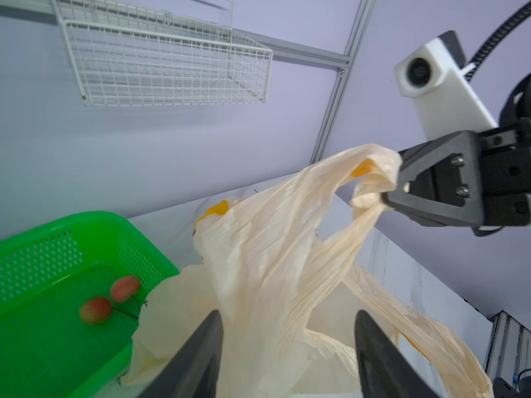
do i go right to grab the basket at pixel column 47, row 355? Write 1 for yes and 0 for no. 0
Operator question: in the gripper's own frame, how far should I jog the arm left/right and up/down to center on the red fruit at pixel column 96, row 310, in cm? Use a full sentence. The gripper should go 30.0 centimeters to the left and 21.7 centimeters down.
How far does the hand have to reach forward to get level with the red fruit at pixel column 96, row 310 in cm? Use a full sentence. The axial distance from the jaws to the red fruit at pixel column 96, row 310 is 18.0 centimeters.
